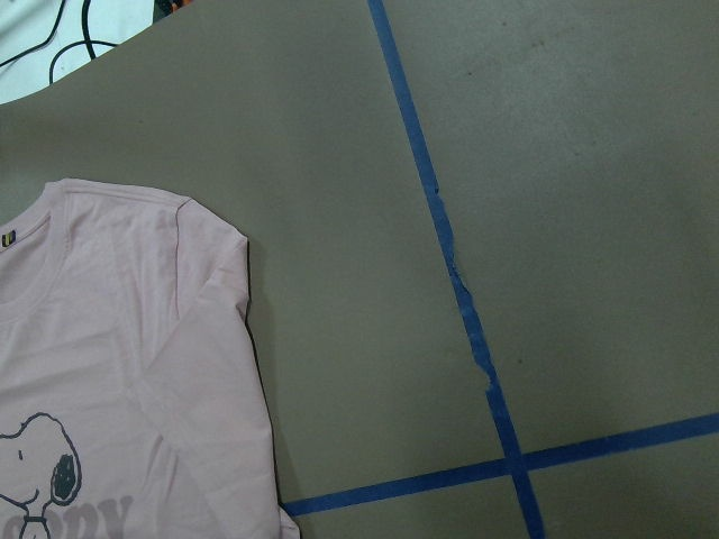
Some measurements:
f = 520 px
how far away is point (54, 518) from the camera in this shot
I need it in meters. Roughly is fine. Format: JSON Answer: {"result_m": 0.42}
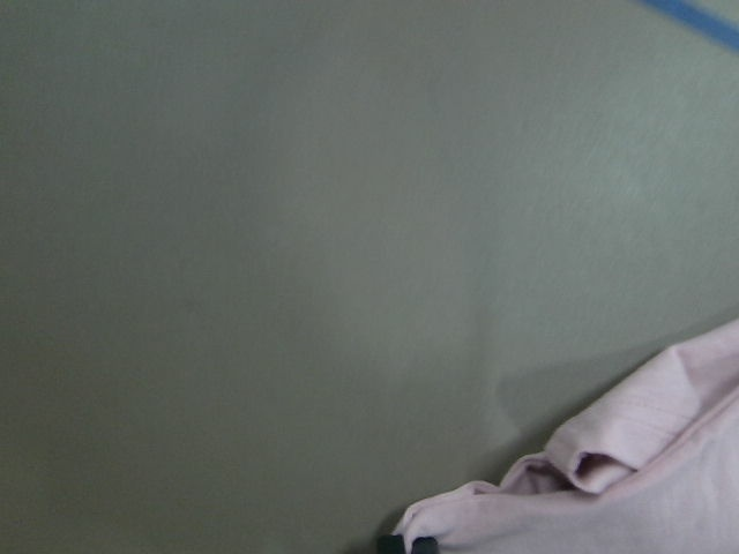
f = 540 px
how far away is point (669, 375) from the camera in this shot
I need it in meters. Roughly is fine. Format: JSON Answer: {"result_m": 0.19}
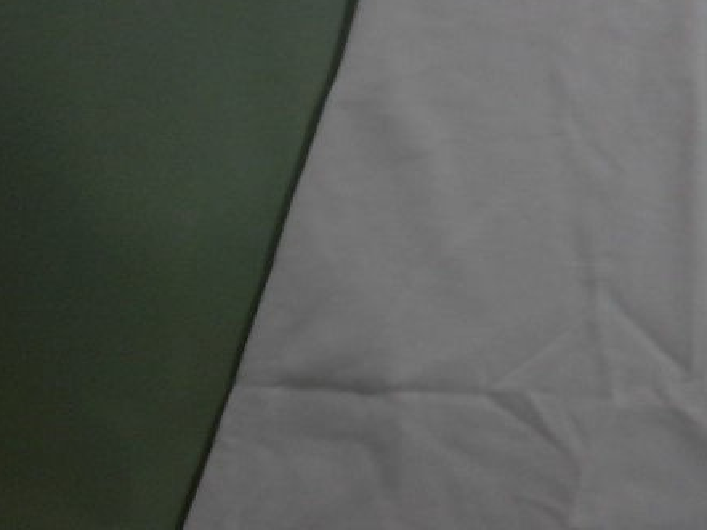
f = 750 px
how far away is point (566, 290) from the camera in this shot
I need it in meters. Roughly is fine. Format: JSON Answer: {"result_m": 0.22}
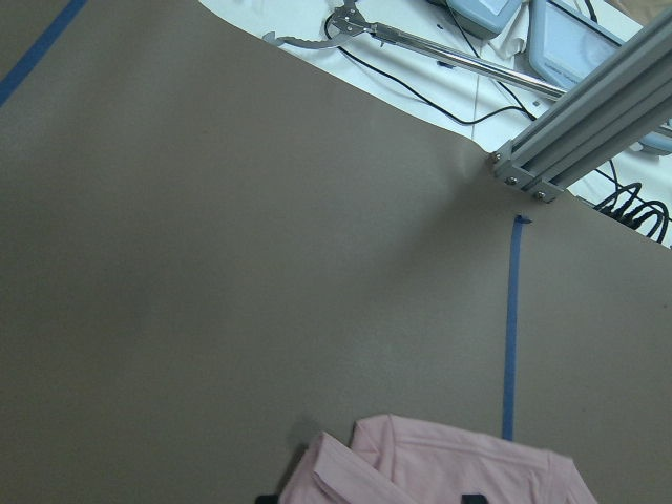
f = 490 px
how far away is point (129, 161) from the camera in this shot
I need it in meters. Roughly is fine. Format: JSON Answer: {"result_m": 0.32}
